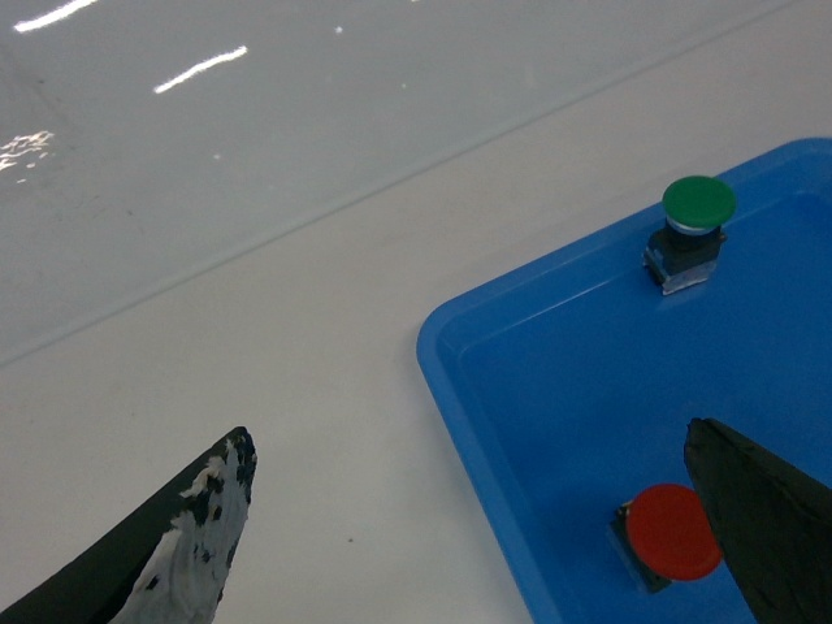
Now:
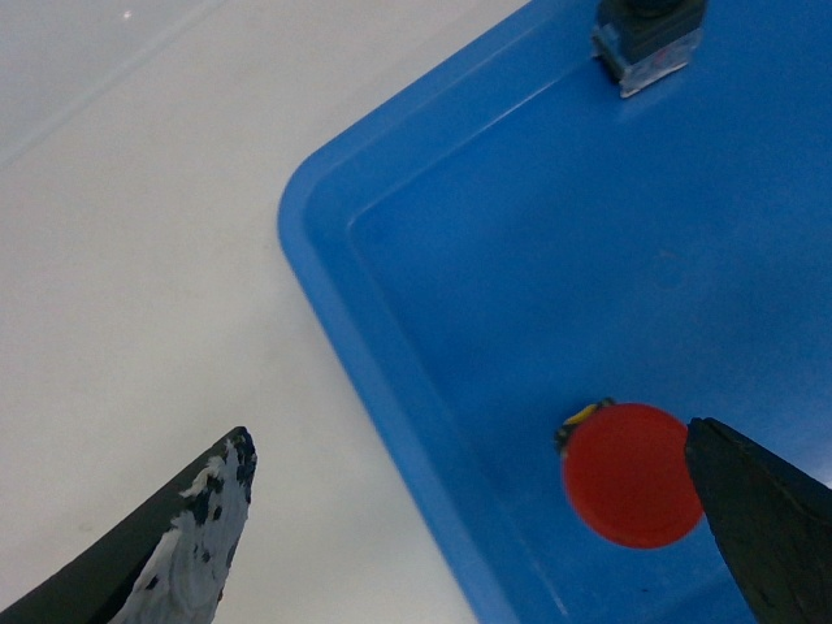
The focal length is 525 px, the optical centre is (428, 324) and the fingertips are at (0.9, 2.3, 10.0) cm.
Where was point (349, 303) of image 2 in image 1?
[464, 404]
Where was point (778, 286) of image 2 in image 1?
[774, 436]
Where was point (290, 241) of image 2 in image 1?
[425, 355]
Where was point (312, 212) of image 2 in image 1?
[443, 338]
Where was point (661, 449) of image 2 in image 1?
[695, 513]
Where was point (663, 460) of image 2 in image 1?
[697, 520]
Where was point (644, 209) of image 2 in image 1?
[676, 371]
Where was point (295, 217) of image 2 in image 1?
[431, 340]
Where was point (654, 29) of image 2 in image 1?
[686, 257]
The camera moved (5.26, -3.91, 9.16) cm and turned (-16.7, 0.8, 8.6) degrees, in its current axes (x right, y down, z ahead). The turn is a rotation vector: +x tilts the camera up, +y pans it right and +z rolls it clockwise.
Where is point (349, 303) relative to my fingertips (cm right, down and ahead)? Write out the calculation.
Match in image 1: (464, 404)
Lens distortion: small
Without the rotation = (464, 404) rotated by (16.7, -0.8, -8.6) degrees = (457, 245)
Shift in x = 457 - 349 = 108 px
Pixels from centre = 457 - 428 = 29 px
Depth = (focal length * move right - pixels from centre * move ahead) / shift = (525 * 5.26 - 29 * 9.16) / 108 = (2761.5 - 265.64) / 108 = 2495.86 / 108 = 23.1 cm
Right of the camera = (x - centre x) * depth / focal length = (349 - 428) * 23.1 / 525 = -3.5 cm
Down from the camera = (y - centre y) * depth / focal length = (303 - 324) * 23.1 / 525 = -0.9 cm
Offset = (right, down, depth) - fingertips = (-3.5, -0.9, 23.1) - (0.9, 2.3, 10.0) = (-4.4, -3.2, 13.1) cm
Would closing now pinch that exact spot? no
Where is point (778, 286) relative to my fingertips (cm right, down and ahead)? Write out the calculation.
Match in image 1: (774, 436)
Lens distortion: small
Without the rotation = (774, 436) rotated by (16.7, -0.8, -8.6) degrees = (763, 230)
Shift in y = 230 - 286 = -56 px
Pixels from centre = 230 - 324 = -94 px
Depth = (focal length * move down - pixels from centre * move ahead) / shift = (525 * (-3.91) - (-94) * 9.16) / (-56) = (-2052.75 - (-861.04)) / (-56) = -1191.71 / (-56) = 21.3 cm
Right of the camera = (x - centre x) * depth / focal length = (778 - 428) * 21.3 / 525 = 14.2 cm
Down from the camera = (y - centre y) * depth / focal length = (286 - 324) * 21.3 / 525 = -1.5 cm
Offset = (right, down, depth) - fingertips = (14.2, -1.5, 21.3) - (0.9, 2.3, 10.0) = (13.3, -3.8, 11.3) cm
Would closing now pinch that exact spot? no
